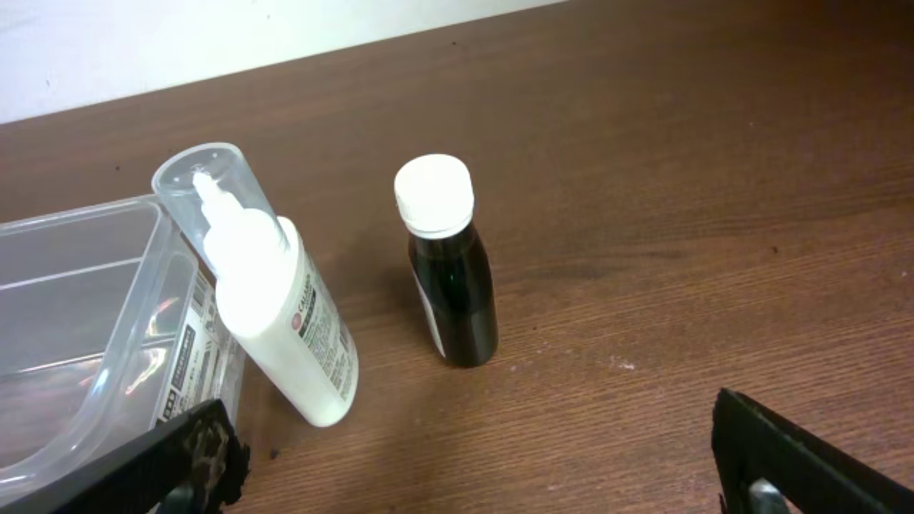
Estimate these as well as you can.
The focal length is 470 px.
How far off is the glossy dark bottle located at (449, 259) from the hand's fingertips (m)? Use a full sentence.
From the fingertips, the distance to the glossy dark bottle located at (449, 259) comes to 0.102 m.
How far off is the container located at (119, 349) from the hand's fingertips (m)? Use a full sentence.
From the fingertips, the distance to the container located at (119, 349) comes to 0.136 m.
How far off is the white cap located at (433, 186) from the hand's fingertips (m)? Use a full sentence.
From the fingertips, the distance to the white cap located at (433, 186) comes to 0.104 m.
How far off is the white bottle located at (277, 309) from the hand's fingertips (m)? Use a full sentence.
From the fingertips, the distance to the white bottle located at (277, 309) comes to 0.098 m.
